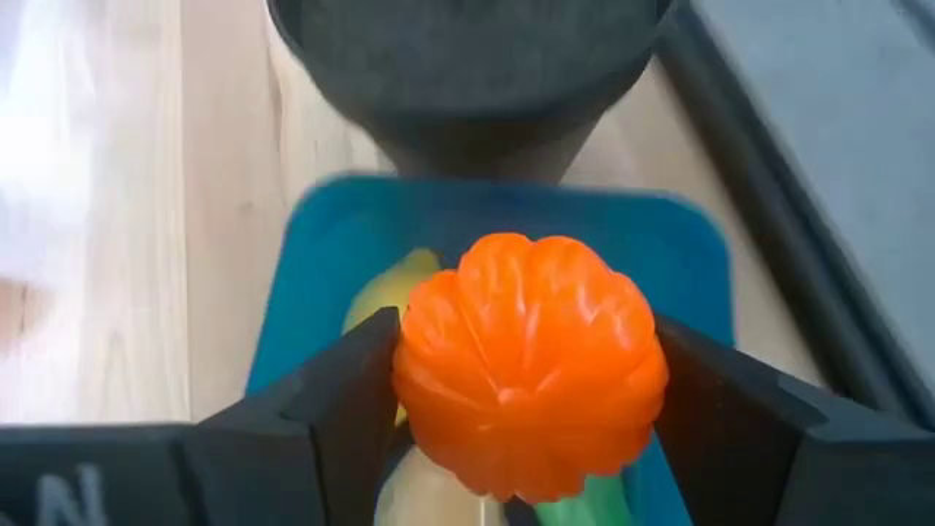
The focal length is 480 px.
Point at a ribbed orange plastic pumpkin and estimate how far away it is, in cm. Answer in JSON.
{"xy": [531, 373], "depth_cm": 7.6}
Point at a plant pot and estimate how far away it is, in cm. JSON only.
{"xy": [491, 119], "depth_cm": 11.6}
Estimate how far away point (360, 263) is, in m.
0.17
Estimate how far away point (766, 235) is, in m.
0.19
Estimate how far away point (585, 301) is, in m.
0.08
